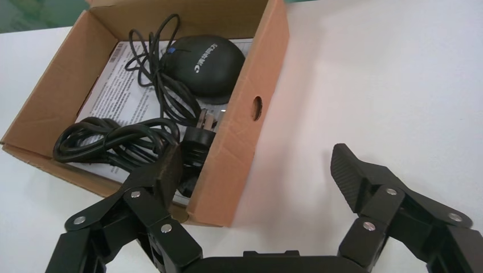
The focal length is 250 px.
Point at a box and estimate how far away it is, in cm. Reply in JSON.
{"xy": [233, 19], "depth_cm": 23.5}
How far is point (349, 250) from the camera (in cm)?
7.1
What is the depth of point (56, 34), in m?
0.40
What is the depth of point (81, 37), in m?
0.29
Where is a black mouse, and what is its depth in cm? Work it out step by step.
Pixel: (203, 59)
Opposite edges: (188, 87), (224, 38)
Apparent size = √((224 - 188)² + (87 - 38)²) = 61 px
Actual size ≈ 5.5 cm
Distance from the camera = focal length × actual size / apparent size = 250 × 5.5 / 61 = 22.5 cm
